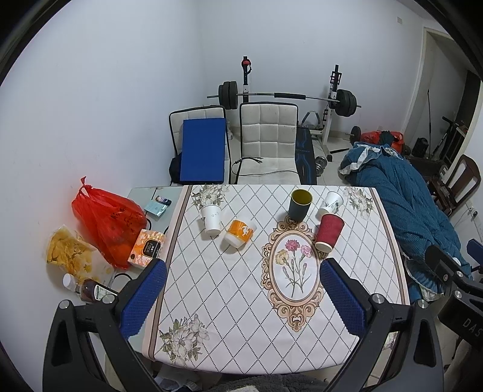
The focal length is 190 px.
- To slide the orange cup at <239, 233> away from the red cup at <328, 232>, which way do I push it, right or left, from the camera's view?
- left
- In the camera image, which way should you move to go from the orange cup at <239, 233> toward the printed white cup at <331, 203>, left or right?
- right
